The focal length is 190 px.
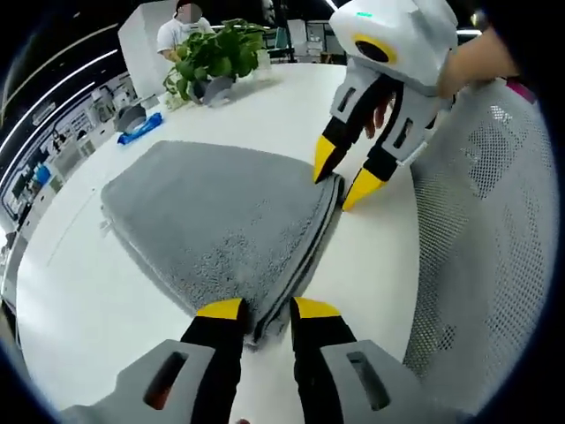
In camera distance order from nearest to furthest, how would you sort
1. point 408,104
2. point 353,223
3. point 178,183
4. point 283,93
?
1. point 408,104
2. point 353,223
3. point 178,183
4. point 283,93

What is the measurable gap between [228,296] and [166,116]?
68.4 cm

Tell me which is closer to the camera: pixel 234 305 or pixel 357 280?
pixel 234 305

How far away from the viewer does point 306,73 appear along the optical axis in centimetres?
71.9

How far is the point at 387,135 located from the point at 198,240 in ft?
0.588

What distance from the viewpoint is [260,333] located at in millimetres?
104

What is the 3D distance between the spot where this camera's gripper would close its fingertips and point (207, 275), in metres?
0.050

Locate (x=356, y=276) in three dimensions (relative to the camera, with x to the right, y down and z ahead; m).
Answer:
(0.061, 0.046, 0.127)

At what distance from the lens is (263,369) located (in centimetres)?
9.1

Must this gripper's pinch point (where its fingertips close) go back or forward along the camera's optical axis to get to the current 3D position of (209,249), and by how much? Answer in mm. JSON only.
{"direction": "forward", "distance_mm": 21}

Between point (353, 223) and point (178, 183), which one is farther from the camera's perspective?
point (178, 183)

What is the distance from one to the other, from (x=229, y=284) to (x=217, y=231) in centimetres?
5.0

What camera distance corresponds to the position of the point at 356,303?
11.4 centimetres

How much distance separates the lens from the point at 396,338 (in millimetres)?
90

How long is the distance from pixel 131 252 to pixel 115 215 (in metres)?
0.077

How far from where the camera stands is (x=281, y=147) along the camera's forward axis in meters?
0.249

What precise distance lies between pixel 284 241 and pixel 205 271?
2.60 inches

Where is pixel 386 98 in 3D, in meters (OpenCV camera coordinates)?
(0.102, -0.107, 0.125)

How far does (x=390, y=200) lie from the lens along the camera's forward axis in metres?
0.170

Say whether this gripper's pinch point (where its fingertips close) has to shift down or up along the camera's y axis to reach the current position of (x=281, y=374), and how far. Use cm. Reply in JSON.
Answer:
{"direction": "down", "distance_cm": 5.3}

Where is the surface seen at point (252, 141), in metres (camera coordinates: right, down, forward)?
(-0.036, -0.113, 0.272)

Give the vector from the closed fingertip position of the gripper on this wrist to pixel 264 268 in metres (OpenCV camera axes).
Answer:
(-0.005, -0.012, 0.006)

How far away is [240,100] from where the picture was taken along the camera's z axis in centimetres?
46.1

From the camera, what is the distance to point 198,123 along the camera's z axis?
38.0 centimetres

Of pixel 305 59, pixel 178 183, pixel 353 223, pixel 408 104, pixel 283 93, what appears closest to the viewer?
pixel 408 104

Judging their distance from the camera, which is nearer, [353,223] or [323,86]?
[353,223]

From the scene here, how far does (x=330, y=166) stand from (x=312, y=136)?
4.58 inches
